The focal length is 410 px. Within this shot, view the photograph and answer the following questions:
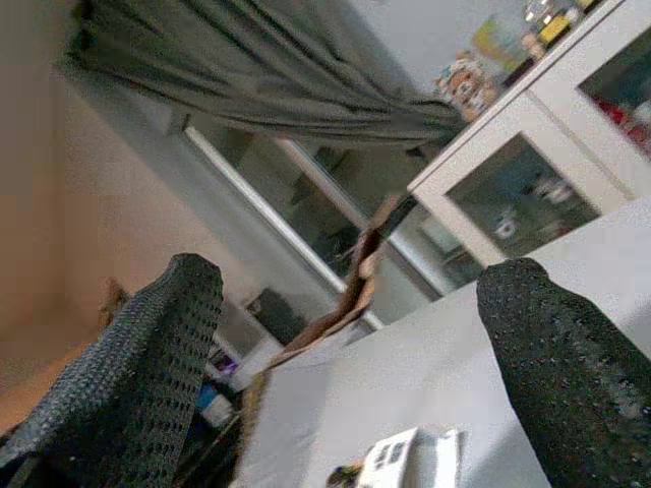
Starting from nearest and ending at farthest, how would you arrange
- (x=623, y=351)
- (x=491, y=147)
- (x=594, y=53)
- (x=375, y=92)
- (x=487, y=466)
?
1. (x=623, y=351)
2. (x=487, y=466)
3. (x=594, y=53)
4. (x=491, y=147)
5. (x=375, y=92)

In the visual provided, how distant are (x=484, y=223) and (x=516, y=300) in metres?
1.05

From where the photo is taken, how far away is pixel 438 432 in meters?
0.42

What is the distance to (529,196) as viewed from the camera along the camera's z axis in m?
1.03

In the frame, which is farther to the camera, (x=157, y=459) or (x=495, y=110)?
(x=495, y=110)

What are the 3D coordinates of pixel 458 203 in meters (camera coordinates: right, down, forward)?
(0.342, -0.093, 1.060)

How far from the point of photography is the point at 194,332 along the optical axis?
0.272ft

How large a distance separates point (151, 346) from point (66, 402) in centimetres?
1.4

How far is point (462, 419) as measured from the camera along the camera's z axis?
409 mm

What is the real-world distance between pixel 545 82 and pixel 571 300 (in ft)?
2.97

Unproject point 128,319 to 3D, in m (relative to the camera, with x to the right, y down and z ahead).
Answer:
(-0.034, 0.014, 0.071)

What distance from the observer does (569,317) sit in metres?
0.07

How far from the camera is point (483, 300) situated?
9.8cm

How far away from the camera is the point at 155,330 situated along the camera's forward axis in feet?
0.23

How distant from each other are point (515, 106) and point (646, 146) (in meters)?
0.26

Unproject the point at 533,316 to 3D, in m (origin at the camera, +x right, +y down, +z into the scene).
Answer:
(0.039, 0.014, 0.076)

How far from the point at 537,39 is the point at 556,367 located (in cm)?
117.5

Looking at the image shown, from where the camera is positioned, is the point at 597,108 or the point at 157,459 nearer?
the point at 157,459

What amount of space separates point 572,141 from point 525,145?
93 millimetres

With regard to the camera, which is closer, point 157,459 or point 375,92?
point 157,459

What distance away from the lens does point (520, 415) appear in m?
0.08

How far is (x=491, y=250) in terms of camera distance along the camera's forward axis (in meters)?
1.05

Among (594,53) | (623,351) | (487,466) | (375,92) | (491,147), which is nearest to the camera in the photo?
(623,351)
